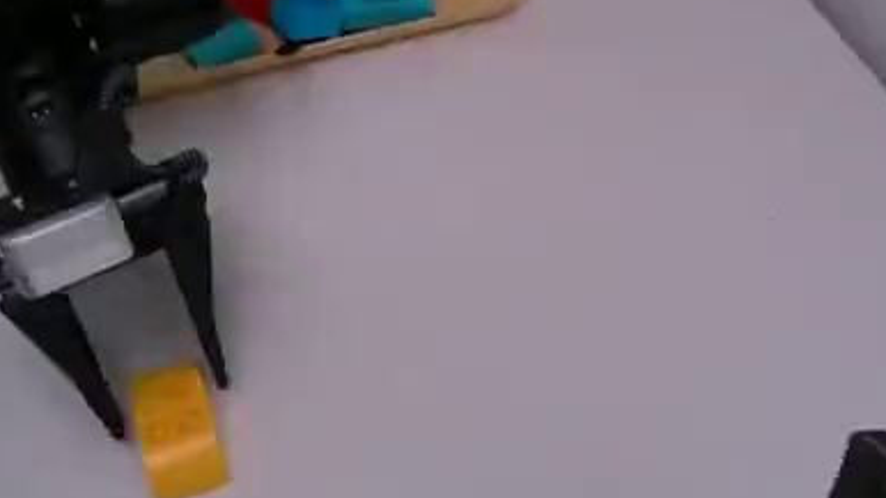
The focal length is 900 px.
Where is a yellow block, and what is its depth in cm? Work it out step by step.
Pixel: (182, 450)
Endpoints: (159, 371), (194, 494)
Size in the image = sqrt((194 - 159)**2 + (494 - 371)**2) = 128 px
Real size ~ 5.5 cm
Distance from the camera = focal length * real size / size in the image = 900 * 5.5 / 128 = 38.7 cm
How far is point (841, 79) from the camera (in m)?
0.53
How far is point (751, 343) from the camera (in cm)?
42.0
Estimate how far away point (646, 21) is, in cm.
56.6
